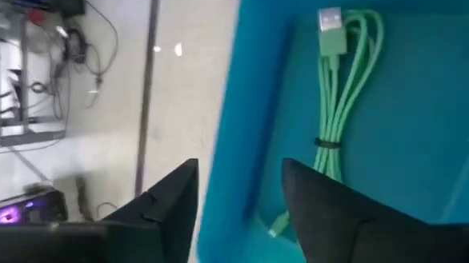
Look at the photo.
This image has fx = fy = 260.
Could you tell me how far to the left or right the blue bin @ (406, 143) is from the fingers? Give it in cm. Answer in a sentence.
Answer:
In the left-right direction, the blue bin @ (406, 143) is displaced from the claw by 9.9 cm right.
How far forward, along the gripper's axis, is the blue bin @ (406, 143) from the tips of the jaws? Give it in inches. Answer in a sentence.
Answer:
Along the tool axis, the blue bin @ (406, 143) sits beyond the tool tip by 1.5 in.
